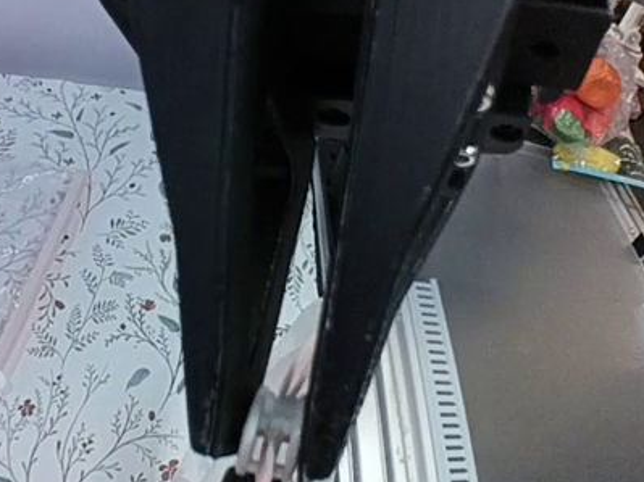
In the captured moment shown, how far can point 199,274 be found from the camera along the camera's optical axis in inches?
2.95

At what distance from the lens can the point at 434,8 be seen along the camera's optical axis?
0.07 m

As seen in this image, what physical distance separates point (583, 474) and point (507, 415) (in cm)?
10.4

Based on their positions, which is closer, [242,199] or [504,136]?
[242,199]

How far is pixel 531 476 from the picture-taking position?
0.46 m

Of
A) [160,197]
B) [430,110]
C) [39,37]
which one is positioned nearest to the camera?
[430,110]

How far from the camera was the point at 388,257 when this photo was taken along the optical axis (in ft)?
0.23

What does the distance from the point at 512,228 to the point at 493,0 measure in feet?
2.17

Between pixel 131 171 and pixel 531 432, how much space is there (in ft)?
1.62

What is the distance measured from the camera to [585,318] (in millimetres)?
616

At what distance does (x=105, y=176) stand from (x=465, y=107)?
54.9 cm

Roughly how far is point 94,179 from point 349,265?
54.0 centimetres

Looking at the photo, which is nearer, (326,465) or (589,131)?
(326,465)

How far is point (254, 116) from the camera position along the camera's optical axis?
7.6cm

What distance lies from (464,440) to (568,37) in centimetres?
43.8

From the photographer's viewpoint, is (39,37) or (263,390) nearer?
(263,390)

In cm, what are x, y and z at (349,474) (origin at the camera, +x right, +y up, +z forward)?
(2.5, -18.8, 41.7)

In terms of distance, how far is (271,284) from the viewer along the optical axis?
0.09m

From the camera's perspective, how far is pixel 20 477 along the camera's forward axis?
337mm

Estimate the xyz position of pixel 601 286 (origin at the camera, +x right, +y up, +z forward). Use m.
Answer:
(0.367, -0.062, 0.663)

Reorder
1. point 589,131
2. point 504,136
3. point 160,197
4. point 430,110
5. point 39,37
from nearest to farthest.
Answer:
point 430,110, point 504,136, point 160,197, point 39,37, point 589,131

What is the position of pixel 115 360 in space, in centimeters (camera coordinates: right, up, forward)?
(-16.8, -10.1, 42.5)

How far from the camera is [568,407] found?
0.52 m
